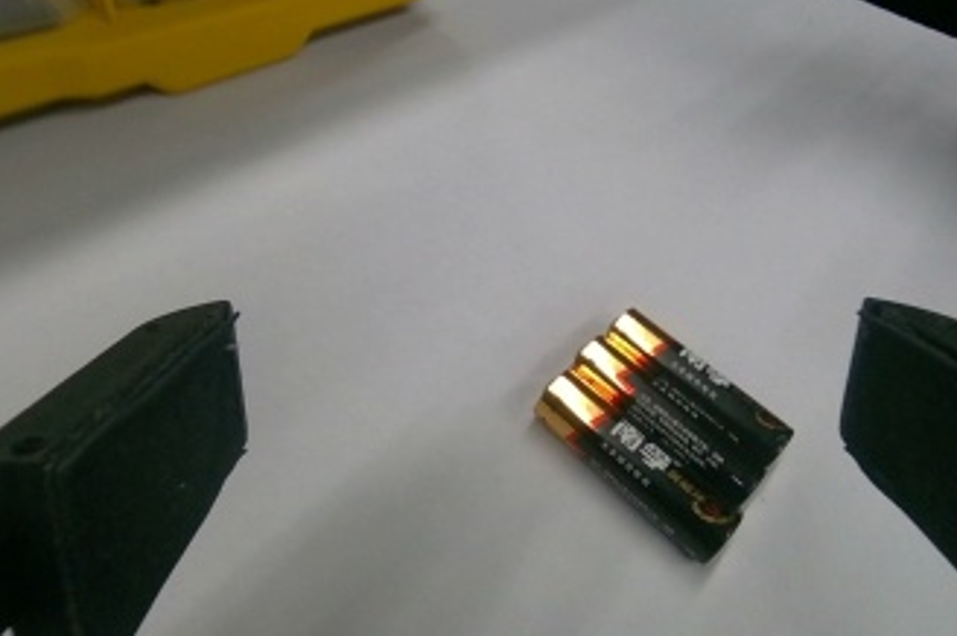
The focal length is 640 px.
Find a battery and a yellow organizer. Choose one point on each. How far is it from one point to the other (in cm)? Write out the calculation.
Battery: pixel (692, 517), depth ≈ 13.5 cm
Yellow organizer: pixel (167, 42), depth ≈ 19.8 cm
Difference across the image ≈ 19.1 cm
Depth difference = 19.8 - 13.5 = 6.3 cm
Distance = sqrt(difference across the image^2 + depth difference^2) = sqrt(19.1^2 + 6.3^2) = 20.1 cm
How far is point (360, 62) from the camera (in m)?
0.244
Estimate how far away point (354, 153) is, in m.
0.208
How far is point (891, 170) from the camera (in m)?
0.256
